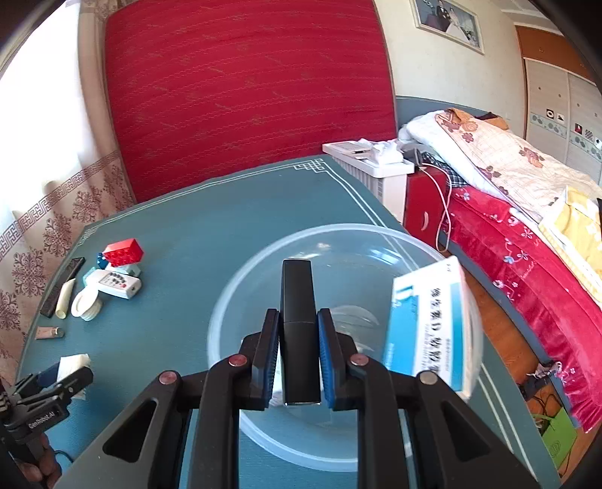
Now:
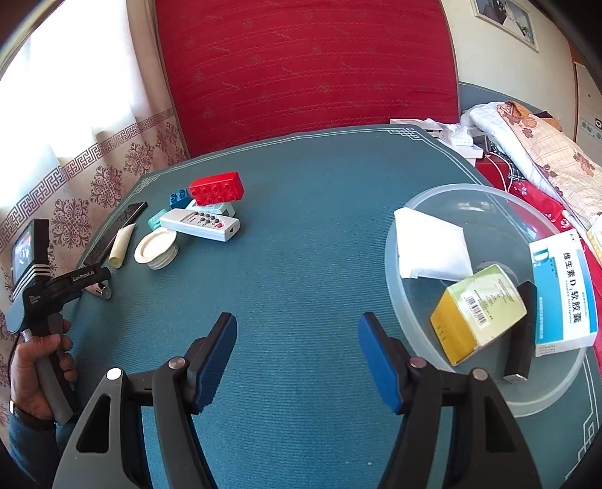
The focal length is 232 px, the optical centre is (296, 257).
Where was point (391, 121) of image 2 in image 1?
[324, 146]
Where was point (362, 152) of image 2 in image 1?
[258, 196]
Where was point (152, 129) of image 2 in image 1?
[99, 173]
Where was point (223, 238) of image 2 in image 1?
[126, 296]
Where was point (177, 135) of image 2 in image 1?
[123, 178]
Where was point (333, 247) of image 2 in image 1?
[201, 302]
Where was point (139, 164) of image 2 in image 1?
[85, 211]
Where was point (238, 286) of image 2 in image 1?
[135, 336]
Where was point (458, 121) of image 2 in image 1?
[396, 136]
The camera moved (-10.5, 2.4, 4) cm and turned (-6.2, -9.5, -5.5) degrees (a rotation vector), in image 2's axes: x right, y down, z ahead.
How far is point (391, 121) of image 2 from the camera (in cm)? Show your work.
Same point in image 1: (324, 146)
Lens distortion: too large to triangulate
Depth by eye ~ 100.3 cm
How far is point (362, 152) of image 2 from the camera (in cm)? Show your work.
Same point in image 1: (258, 196)
Lens distortion: too large to triangulate
Depth by eye ~ 37.1 cm
